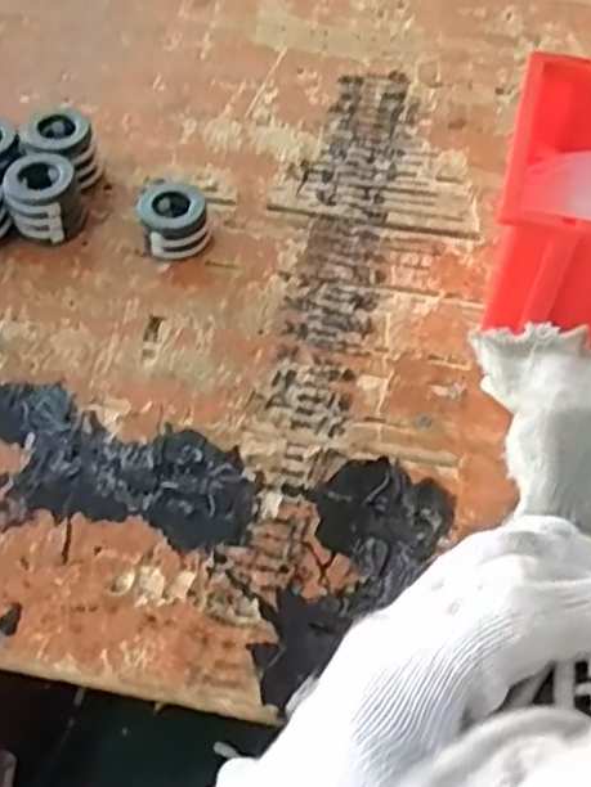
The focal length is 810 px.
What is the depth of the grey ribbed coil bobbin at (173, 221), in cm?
54.1
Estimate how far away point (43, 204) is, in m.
0.523
